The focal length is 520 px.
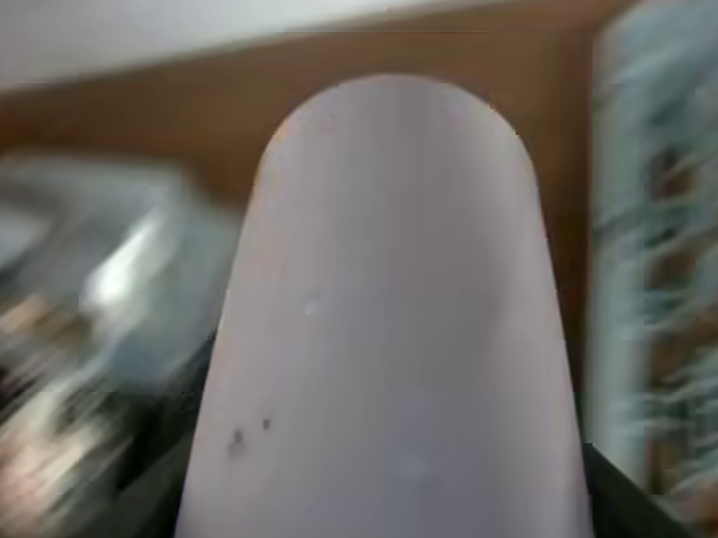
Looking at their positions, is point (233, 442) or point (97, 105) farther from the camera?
point (97, 105)

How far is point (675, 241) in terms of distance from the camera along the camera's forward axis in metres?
0.35

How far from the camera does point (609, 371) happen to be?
25.8cm

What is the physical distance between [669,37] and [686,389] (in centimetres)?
22.5

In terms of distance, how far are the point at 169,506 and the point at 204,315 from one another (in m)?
0.45

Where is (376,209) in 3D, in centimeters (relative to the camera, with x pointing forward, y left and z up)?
(8.3, -0.3, 0.9)

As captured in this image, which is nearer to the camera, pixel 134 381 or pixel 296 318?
pixel 296 318

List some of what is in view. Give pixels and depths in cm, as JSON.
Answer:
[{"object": "small pink cup", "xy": [387, 334], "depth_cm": 7.1}]

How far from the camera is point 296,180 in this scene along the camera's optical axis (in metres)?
0.10

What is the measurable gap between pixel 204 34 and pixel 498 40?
0.38 metres

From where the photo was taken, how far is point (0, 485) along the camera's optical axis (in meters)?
0.56

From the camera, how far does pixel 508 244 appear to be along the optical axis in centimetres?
8.6

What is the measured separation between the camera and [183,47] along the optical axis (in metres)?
0.70

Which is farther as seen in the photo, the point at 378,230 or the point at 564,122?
the point at 564,122

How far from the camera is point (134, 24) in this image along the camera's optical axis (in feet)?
2.22

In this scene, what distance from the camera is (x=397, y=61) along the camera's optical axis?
541 mm

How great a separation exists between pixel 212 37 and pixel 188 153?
15.8 centimetres

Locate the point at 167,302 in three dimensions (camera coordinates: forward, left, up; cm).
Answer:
(55.1, 19.7, -3.5)
